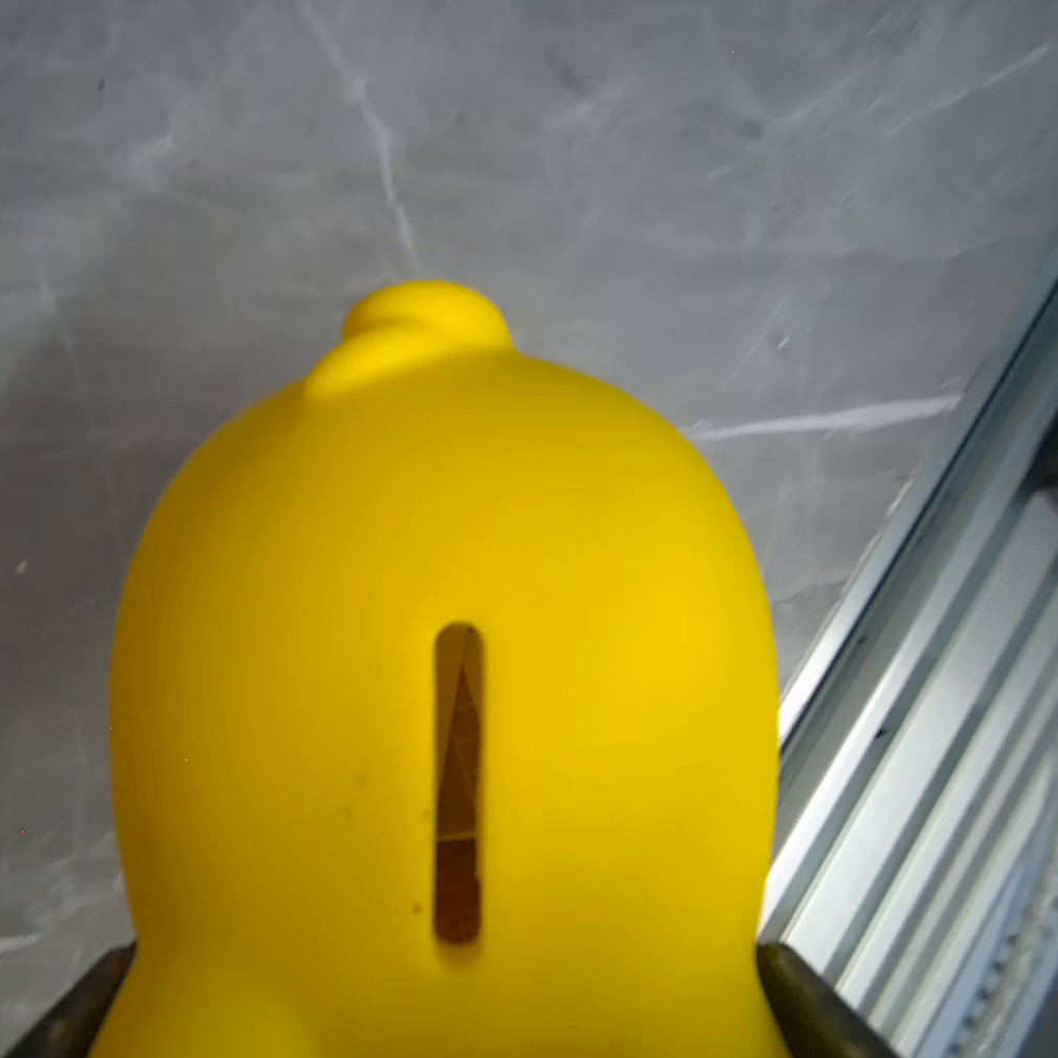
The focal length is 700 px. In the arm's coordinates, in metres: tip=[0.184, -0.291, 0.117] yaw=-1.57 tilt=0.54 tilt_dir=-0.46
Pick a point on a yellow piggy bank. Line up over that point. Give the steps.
Yellow piggy bank: pixel (451, 624)
Spot straight below the gripper: (455, 984)
Error right in the image ≈ -0.008 m
Error up in the image ≈ 0.047 m
Image right, in the arm's axes = (cos(yaw), sin(yaw)) = (cos(-1.57), sin(-1.57)) = (0.001, -1.000)
Image up, in the arm's axes = (-sin(yaw), cos(yaw)) = (1.000, 0.001)
Move = error right × image right + error up × image up = -0.008 × (0.001, -1.000) + 0.047 × (1.000, 0.001) = (0.047, 0.008) m
New position = tip + move = (0.184, -0.291) + (0.047, 0.008) = (0.231, -0.283) m
Length of the move = √(0.047² + 0.008²) = 0.048 m
Lined up already (within 0.02 m)? 0.048 ≥ 0.02, so no
